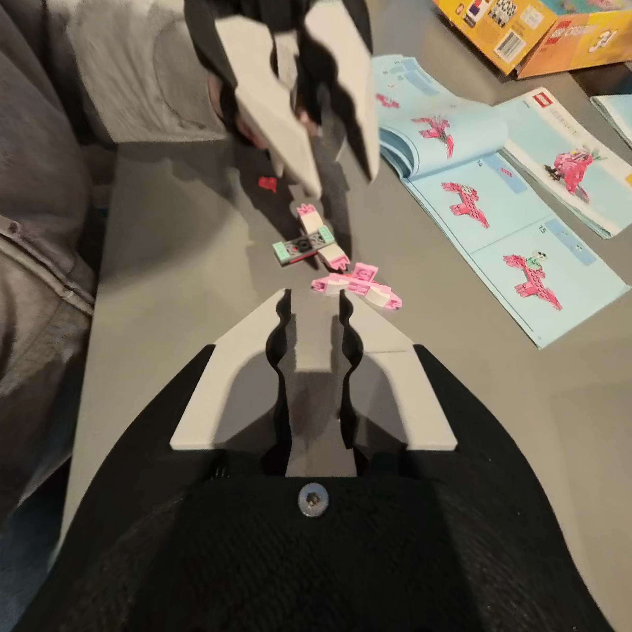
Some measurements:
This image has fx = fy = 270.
Query: Checking: how far is the spot at 517,135 from my camera right now?
Result: About 30.8cm
Query: Estimate the distance between the camera and the cross-shaped assembly @ 309,244.
Result: About 21.9cm
Query: Could you figure out which of the instruction booklet @ 496,205 and the spot at 120,264 is farther away?
Result: The instruction booklet @ 496,205
Query: Looking at this photo, what's the depth of the spot at 421,180?
Result: About 26.7cm
Query: distance camera the grey desk @ 507,382
Result: About 19.9cm
Query: Between the spot at 279,508 and the spot at 129,374, which is at greater depth?
Result: The spot at 129,374
Query: I need to know which is nearer the camera, the spot at 388,92 or the spot at 411,383.
Result: The spot at 411,383
